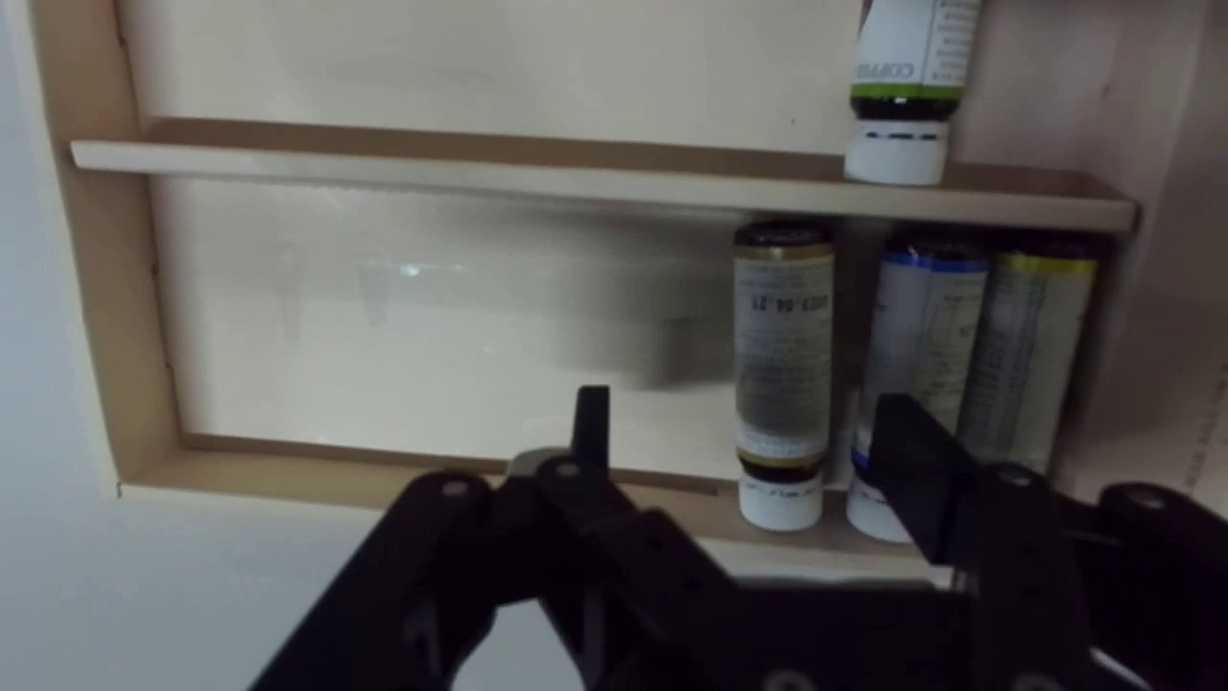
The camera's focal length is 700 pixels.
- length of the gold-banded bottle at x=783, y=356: 3 inches.
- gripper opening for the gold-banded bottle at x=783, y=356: 1 inch.
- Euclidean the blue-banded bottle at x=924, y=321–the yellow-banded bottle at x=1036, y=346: 1 inch.
